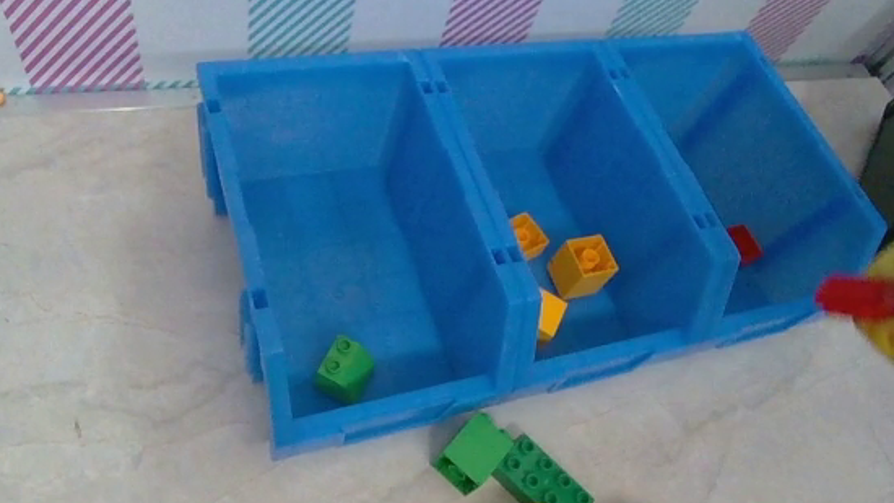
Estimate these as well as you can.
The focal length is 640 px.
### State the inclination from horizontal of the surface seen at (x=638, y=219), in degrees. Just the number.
89

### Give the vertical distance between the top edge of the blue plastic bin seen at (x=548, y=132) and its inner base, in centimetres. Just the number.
11

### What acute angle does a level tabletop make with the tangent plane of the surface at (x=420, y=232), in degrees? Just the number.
88

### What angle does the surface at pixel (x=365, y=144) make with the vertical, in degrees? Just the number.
2

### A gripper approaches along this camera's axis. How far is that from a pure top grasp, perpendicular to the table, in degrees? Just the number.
36

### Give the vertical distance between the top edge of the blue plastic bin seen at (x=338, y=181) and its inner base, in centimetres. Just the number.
11

